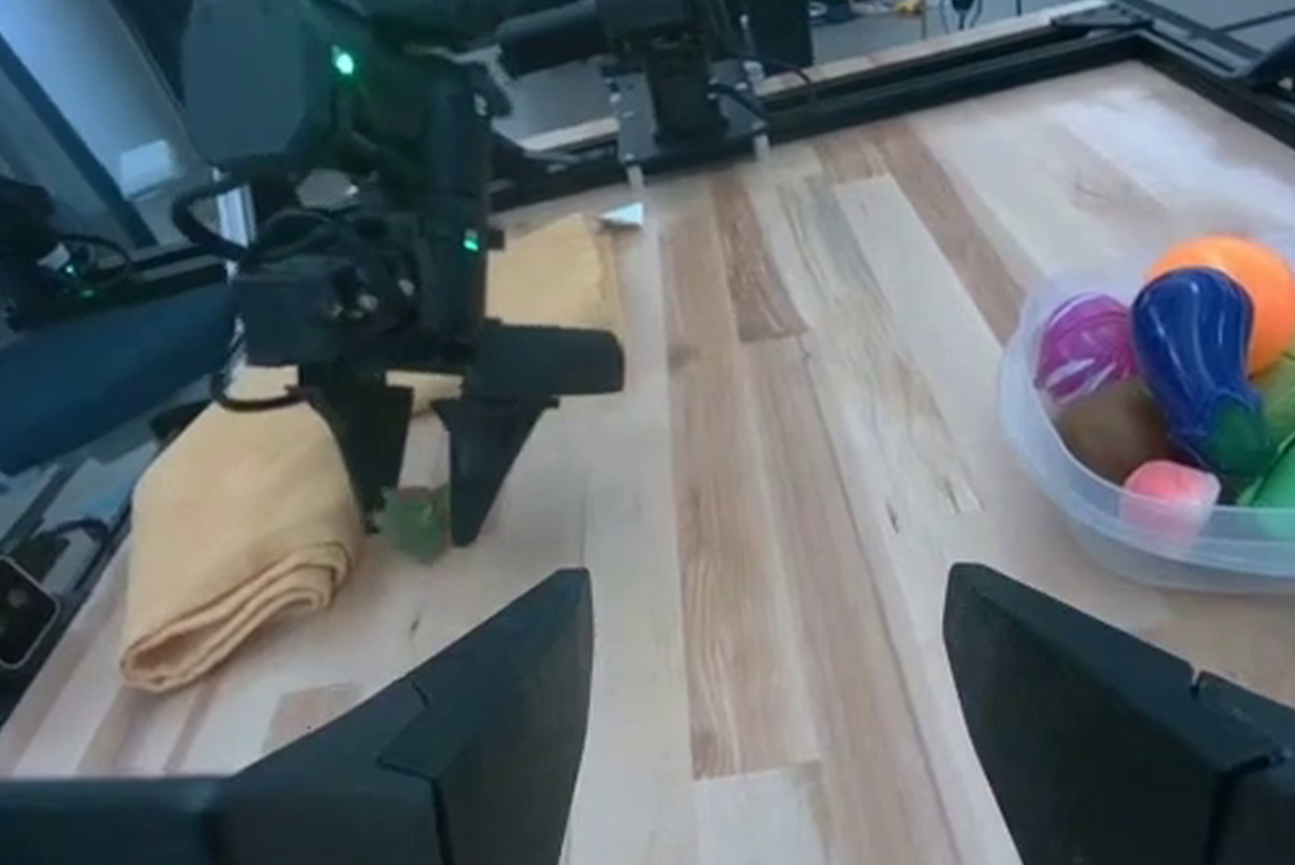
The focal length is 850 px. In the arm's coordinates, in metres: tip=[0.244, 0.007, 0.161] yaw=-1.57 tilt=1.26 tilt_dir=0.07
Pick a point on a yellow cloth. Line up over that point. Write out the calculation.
Yellow cloth: at (249, 523)
Spot straight below the gripper: below the picture
Offset right in the picture ≈ -0.272 m
Offset up in the picture ≈ 0.237 m
Picture right, in the arm's axes = (cos(yaw), sin(yaw)) = (cos(-1.57), sin(-1.57)) = (0.001, -1.000)
Picture up, in the arm's axes = (-sin(yaw), cos(yaw)) = (1.000, 0.001)
Move = offset right * picture right + offset up * picture up = -0.272 * (0.001, -1.000) + 0.237 * (1.000, 0.001) = (0.237, 0.272) m
Goal = tip + move = (0.244, 0.007) + (0.237, 0.272) = (0.481, 0.279) m
Distance to move = sqrt(0.237^2 + 0.272^2) = 0.361 m
Lined up already (within 0.02 m)? 0.361 >= 0.02, so no
